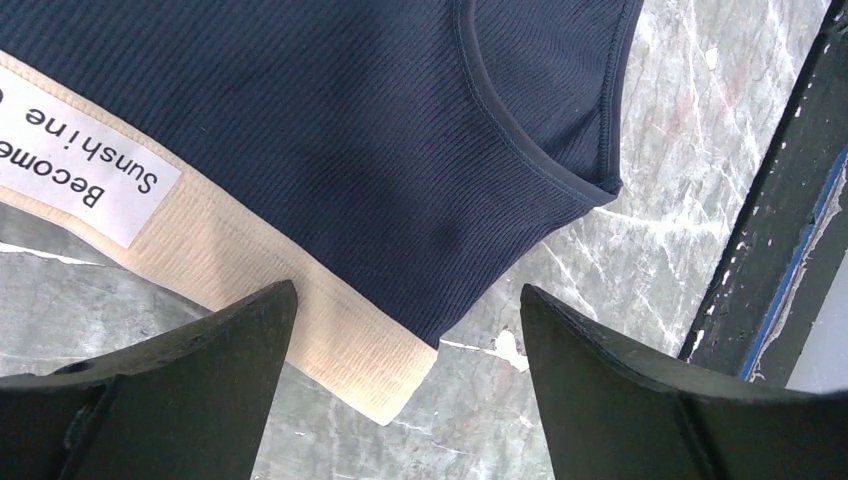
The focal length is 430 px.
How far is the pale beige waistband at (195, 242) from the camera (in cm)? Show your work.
Real size ≈ 3.6 cm
Endpoints: (169, 288), (225, 192)
Size in pixels = √((225 − 169)² + (288 − 192)²) = 111 px
Distance from the camera = focal length × real size / size in pixels = 430 × 3.6 / 111 = 13.9 cm
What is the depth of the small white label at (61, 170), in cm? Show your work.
Real size ≈ 2.7 cm
Endpoints: (44, 202), (91, 118)
Size in pixels = √((91 − 44)² + (202 − 118)²) = 96 px
Distance from the camera = focal length × real size / size in pixels = 430 × 2.7 / 96 = 12.1 cm
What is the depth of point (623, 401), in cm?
7.3
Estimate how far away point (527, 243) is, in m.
0.182
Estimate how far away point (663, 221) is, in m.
0.225
